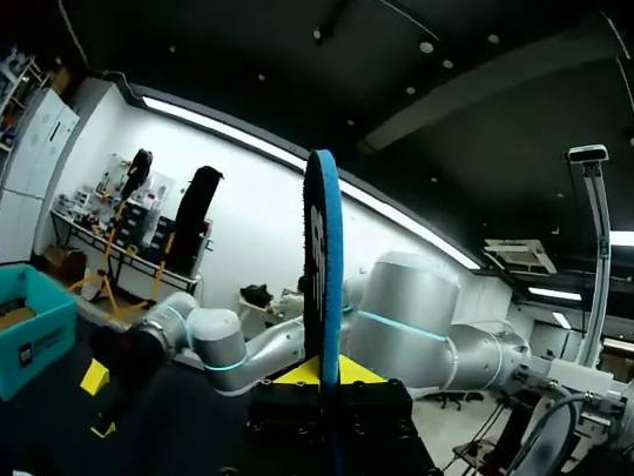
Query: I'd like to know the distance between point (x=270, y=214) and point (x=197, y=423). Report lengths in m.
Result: Around 2.84 metres
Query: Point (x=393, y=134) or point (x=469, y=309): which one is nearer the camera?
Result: Point (x=393, y=134)
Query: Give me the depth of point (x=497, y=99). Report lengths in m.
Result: Around 1.53 metres
